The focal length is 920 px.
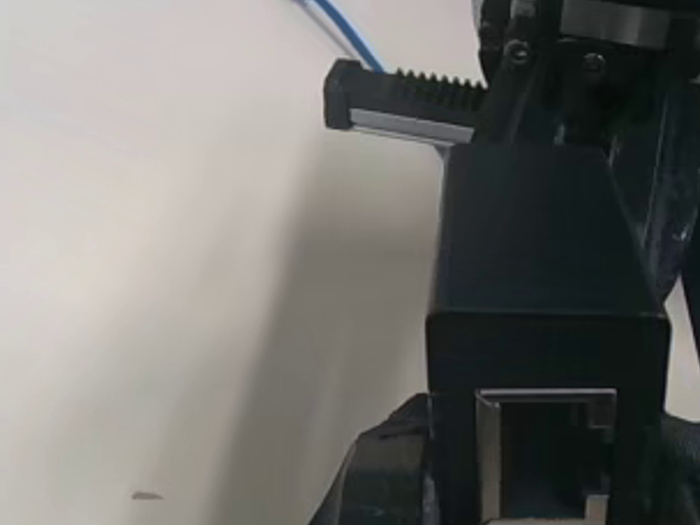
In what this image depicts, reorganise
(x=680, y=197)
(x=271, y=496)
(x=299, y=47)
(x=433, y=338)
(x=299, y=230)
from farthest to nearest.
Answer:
(x=299, y=47) > (x=299, y=230) > (x=271, y=496) > (x=680, y=197) > (x=433, y=338)

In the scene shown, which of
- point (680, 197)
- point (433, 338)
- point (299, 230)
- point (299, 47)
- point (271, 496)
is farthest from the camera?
point (299, 47)

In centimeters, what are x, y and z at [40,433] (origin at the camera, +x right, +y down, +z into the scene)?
(-7.4, 4.1, 22.5)

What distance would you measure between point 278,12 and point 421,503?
1.507 feet

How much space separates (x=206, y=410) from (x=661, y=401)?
187 millimetres

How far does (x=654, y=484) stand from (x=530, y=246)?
0.084 ft

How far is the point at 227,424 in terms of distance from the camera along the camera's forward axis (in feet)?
0.808

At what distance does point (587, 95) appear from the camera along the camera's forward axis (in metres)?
0.159

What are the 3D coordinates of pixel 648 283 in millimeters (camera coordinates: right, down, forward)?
(26, 2, 79)

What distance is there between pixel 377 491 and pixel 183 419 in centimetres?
17.4

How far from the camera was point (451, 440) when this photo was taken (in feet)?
0.258

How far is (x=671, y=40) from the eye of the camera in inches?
5.96

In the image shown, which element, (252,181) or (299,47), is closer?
(252,181)

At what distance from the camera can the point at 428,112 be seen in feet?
0.622

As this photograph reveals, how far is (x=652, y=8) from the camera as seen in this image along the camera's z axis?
0.150 m

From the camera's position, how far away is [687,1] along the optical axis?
14.9cm

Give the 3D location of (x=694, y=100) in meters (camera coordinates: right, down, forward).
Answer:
(0.058, -0.028, 0.153)

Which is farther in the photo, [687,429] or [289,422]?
[289,422]

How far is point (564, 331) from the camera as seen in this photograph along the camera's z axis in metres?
0.075

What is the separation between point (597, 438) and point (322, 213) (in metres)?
0.277

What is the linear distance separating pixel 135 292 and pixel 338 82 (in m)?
0.116

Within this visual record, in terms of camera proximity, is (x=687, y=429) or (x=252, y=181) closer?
(x=687, y=429)

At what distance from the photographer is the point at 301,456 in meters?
0.242
